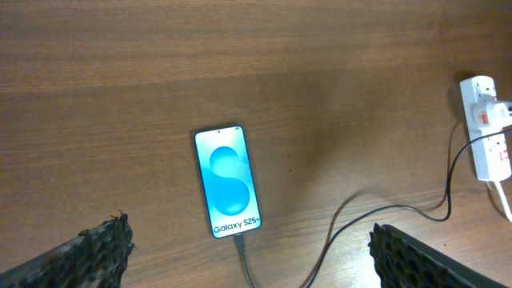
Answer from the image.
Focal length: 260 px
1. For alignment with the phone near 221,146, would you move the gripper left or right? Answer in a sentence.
Relative to the gripper, the phone near 221,146 is on the left.
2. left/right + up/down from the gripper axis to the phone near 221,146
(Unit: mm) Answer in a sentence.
The in-plane displacement from the gripper axis to the phone near 221,146 amounts to 52 millimetres left and 100 millimetres down.
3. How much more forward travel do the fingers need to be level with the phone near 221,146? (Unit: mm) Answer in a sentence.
For the fingertips to be even with the phone near 221,146, the arm must advance 274 millimetres.
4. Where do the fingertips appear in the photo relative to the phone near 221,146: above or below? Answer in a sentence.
The fingertips appear below the phone near 221,146 in the photo.
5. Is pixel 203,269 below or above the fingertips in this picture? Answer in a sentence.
Pixel 203,269 appears below the fingertips in the picture.
